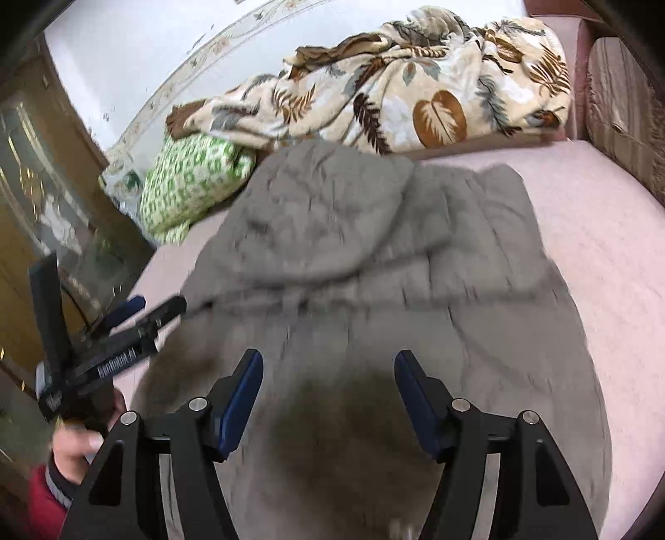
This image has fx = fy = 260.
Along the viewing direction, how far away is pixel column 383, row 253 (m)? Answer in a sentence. Measured from the camera, pixel column 383, row 253 is 0.238m away.
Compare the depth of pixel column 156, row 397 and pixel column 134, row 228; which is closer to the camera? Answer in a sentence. The nearer to the camera, of pixel column 156, row 397 and pixel column 134, row 228, is pixel column 156, row 397.
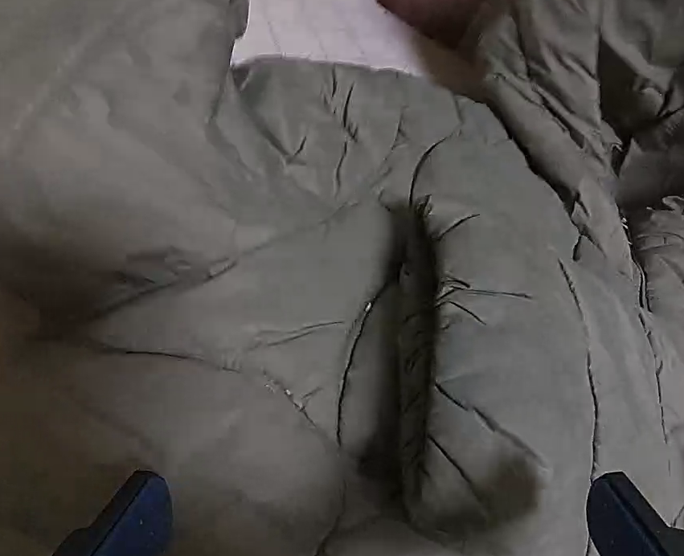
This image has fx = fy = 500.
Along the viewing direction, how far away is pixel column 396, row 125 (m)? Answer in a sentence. Measured from the camera, pixel column 396, row 125 is 0.250m away.
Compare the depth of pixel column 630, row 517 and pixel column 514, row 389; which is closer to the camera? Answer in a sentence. The nearer to the camera, of pixel column 630, row 517 and pixel column 514, row 389, is pixel column 630, row 517.
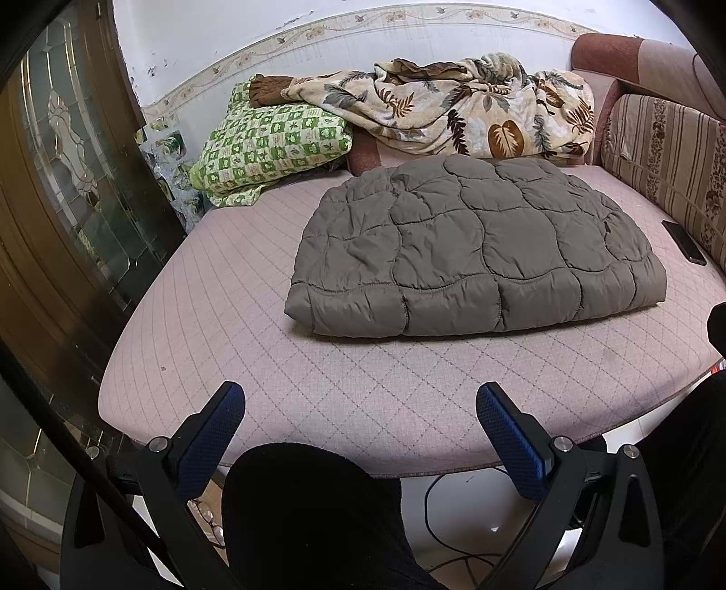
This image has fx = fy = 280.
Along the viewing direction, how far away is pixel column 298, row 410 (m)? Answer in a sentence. Measured from the camera, pixel column 298, row 410 is 0.293m away.
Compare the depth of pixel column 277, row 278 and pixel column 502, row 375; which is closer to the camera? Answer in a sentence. The nearer to the camera, of pixel column 277, row 278 and pixel column 502, row 375, is pixel column 502, row 375.
